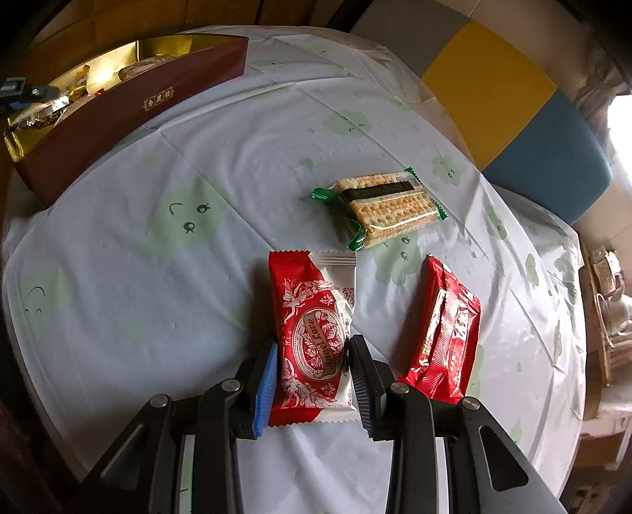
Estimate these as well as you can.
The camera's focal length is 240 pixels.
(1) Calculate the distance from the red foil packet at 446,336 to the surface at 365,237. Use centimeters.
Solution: 8.7
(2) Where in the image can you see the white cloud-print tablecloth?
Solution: 198,166
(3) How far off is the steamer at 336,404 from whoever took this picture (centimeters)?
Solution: Not in the image.
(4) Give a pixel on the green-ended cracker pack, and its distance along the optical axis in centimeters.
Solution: 379,206, 16.1 cm
